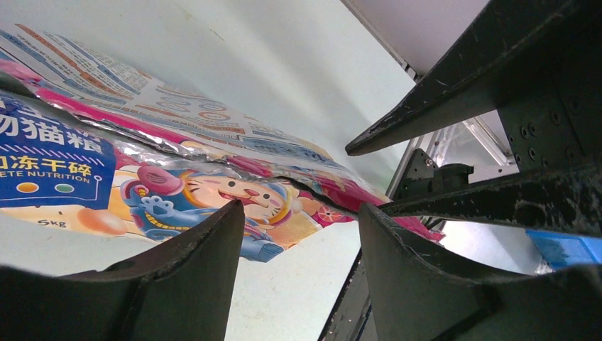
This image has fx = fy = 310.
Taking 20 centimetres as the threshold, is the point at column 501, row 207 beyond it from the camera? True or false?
False.

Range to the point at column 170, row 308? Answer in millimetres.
Around 70 millimetres.

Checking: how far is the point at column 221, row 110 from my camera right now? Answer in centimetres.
Around 25.5 centimetres.

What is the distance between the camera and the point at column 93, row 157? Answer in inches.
Around 7.3 inches.

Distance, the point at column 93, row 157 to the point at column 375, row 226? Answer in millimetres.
Around 175 millimetres.

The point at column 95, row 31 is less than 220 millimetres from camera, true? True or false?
False.

